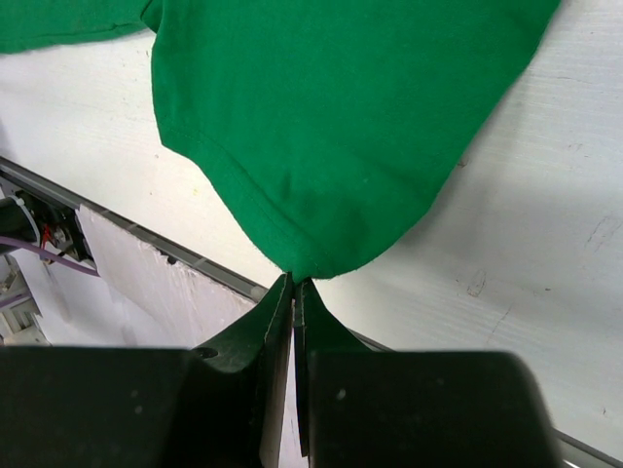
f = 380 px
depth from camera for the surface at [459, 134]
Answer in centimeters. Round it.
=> Roughly 13 centimeters from the viewpoint.
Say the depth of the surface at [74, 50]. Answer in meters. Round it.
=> 0.27 meters, roughly.
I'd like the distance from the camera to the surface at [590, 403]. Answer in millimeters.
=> Estimated at 147 millimeters.
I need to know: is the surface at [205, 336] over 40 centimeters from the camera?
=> No.
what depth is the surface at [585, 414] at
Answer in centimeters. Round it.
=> Maybe 15 centimeters.
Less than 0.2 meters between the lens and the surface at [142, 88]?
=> No.
